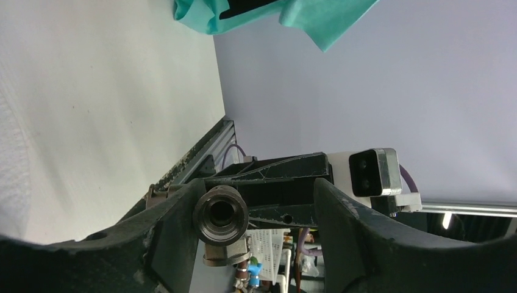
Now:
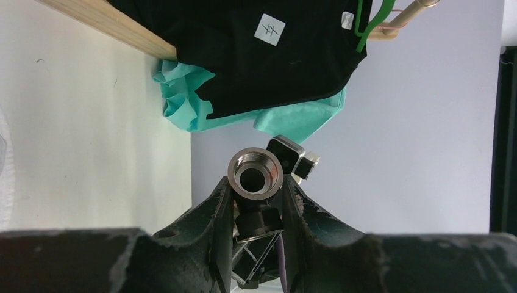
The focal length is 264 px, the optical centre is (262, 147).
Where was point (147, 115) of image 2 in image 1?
[154, 21]
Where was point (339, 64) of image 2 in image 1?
out of view
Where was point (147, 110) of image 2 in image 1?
[153, 16]
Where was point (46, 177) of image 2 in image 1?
[51, 111]
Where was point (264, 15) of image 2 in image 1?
out of view
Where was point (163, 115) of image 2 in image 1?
[174, 19]
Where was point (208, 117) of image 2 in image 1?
[221, 17]
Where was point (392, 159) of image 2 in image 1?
[459, 47]
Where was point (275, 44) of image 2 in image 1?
out of view
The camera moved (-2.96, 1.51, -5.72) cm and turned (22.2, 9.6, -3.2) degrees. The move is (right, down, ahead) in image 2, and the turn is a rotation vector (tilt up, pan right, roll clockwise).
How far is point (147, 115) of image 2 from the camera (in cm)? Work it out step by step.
In image 1: (154, 21)
Lens distortion: small
Corrected for the turn = (154, 21) rotated by (-22.2, -9.6, 3.2) degrees = (117, 120)
Disparity in x = 117 - 147 = -30 px
Pixels from centre = 117 - 262 = -145 px
Depth = (focal length · move right - pixels from centre · move ahead) / disparity = (264 · (-2.96) - (-145) · (-5.72)) / (-30) = (-781.44 - 829.4) / (-30) = -1610.84 / (-30) = 53.7 cm
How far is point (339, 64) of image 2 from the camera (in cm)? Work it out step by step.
In image 1: out of view, so can't triangulate
Estimated depth ≈ 53.3 cm
